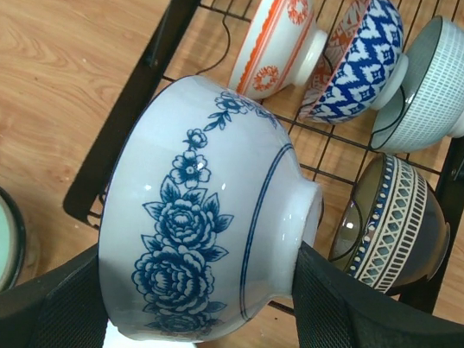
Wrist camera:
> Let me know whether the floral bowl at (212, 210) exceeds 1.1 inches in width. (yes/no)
Yes
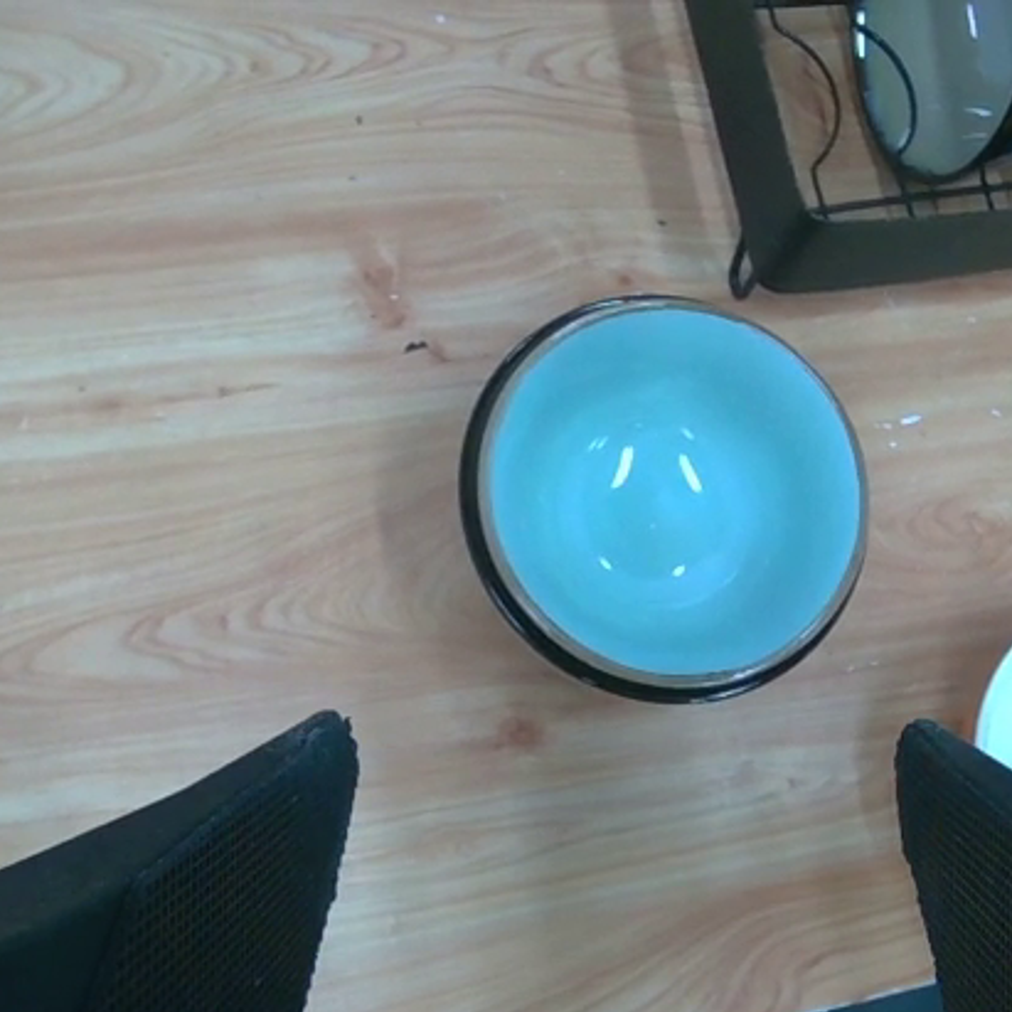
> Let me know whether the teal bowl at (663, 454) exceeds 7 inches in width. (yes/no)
No
